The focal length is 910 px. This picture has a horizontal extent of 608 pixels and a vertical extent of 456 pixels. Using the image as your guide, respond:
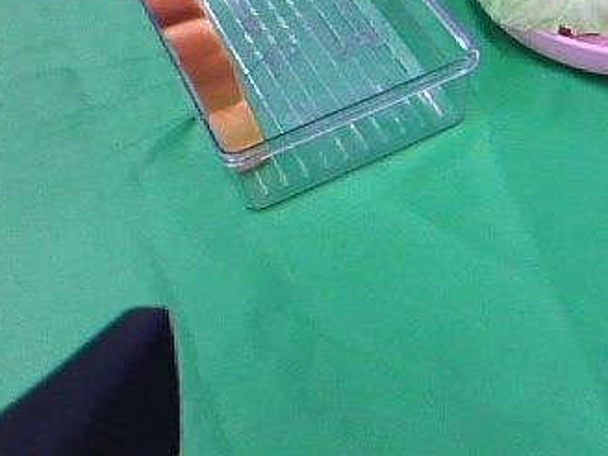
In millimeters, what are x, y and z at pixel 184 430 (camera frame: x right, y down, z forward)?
(-47, 81, 390)

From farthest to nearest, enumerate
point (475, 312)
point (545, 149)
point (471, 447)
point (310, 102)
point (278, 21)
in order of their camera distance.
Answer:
point (278, 21) > point (310, 102) > point (545, 149) > point (475, 312) > point (471, 447)

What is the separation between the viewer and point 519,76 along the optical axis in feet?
1.565

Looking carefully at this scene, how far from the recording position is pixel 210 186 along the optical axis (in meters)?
0.462

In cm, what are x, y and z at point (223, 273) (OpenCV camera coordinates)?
(-3.6, 2.0, 43.1)

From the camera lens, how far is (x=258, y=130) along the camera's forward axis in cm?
43.9

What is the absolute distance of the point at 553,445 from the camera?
364mm

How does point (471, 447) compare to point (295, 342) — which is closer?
point (471, 447)

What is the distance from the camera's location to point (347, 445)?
0.376 metres

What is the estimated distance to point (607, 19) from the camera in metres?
0.453

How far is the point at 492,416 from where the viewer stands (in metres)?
0.374

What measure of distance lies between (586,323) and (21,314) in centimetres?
25.0

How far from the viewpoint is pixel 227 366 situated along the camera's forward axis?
40.4 centimetres

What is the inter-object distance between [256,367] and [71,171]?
153 mm

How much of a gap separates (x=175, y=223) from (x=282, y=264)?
59 millimetres

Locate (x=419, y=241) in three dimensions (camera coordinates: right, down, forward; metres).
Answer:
(0.054, 0.007, 0.426)

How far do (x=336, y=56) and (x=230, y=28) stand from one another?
6.8 cm

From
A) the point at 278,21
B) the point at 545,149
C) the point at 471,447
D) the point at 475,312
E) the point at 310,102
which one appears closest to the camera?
the point at 471,447

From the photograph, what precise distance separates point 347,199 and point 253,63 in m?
0.110

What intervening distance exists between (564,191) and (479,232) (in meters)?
0.048

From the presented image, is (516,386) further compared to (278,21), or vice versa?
(278,21)

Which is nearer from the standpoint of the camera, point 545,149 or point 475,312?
point 475,312

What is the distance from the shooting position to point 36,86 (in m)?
0.519
